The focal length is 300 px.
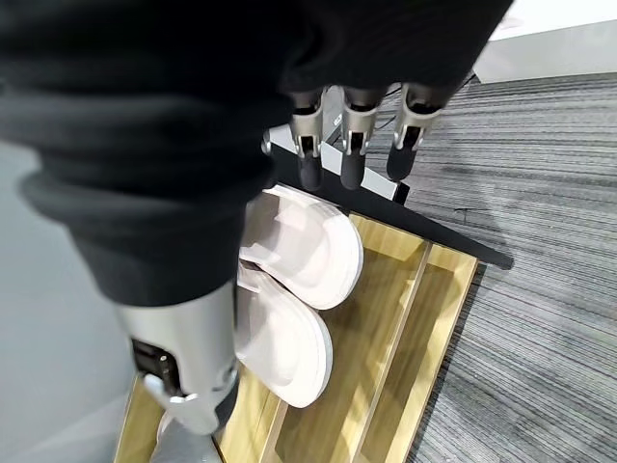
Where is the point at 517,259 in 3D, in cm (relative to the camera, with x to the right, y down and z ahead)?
(42.5, 2.7, 58.1)

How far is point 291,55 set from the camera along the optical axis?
0.171 ft

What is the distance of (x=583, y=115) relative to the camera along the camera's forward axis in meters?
0.541

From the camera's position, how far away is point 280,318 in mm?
294

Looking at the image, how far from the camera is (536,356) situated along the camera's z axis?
0.534 metres

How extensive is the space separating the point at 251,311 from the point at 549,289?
535mm

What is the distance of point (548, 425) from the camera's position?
504 millimetres

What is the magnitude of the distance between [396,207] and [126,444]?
0.491 meters

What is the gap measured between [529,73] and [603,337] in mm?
494

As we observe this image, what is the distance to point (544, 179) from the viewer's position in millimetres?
572

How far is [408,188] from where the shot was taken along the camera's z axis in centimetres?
77.1

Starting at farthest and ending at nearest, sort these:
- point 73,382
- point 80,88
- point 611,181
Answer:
point 611,181 > point 73,382 > point 80,88

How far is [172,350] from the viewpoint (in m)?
0.060

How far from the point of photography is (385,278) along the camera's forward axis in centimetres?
45.3

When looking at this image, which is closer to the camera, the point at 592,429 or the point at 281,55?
the point at 281,55

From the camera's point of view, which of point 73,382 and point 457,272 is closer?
point 73,382

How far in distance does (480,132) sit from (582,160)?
19.7 centimetres

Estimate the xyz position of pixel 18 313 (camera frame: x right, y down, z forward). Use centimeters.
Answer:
(-30.4, 7.4, 33.7)

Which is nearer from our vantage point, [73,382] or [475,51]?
[475,51]

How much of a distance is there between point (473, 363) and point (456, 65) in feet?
2.223

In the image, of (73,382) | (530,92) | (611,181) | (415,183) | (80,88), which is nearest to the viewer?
(80,88)

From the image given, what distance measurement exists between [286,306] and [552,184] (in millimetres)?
580

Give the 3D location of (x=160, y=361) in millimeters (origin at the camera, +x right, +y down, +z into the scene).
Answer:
(-27, 23, 61)
